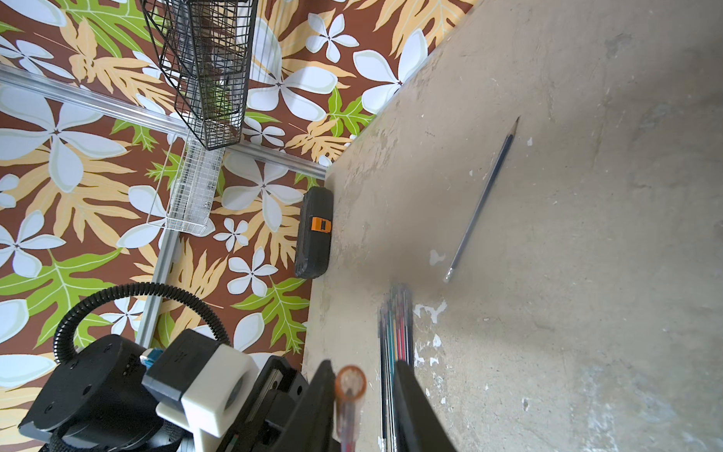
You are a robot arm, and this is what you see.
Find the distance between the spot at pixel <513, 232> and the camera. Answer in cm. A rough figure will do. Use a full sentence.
Relative to the camera, the spot at pixel <513, 232> sits at a depth of 26 cm.
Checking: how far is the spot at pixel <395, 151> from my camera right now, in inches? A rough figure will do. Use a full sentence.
The camera sees the spot at pixel <395, 151> at a depth of 20 in.
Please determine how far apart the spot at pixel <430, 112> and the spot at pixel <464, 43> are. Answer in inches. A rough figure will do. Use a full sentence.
The direct distance between the spot at pixel <430, 112> and the spot at pixel <464, 43> works out to 4 in.
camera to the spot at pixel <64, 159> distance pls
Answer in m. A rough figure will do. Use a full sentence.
The z-distance from the camera to the spot at pixel <64, 159> is 0.66 m.
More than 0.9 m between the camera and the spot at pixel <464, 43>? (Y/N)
N
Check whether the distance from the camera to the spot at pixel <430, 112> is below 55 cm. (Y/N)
Y
